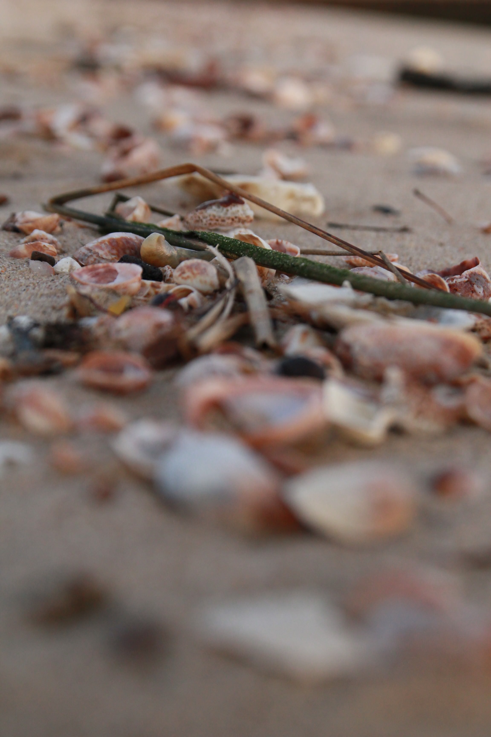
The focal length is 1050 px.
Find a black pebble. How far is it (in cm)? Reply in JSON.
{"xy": [299, 367], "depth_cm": 24.0}
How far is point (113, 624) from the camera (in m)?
0.189
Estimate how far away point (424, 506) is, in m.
0.213
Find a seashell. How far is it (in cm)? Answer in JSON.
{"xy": [288, 636], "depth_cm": 18.4}
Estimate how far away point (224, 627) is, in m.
0.187
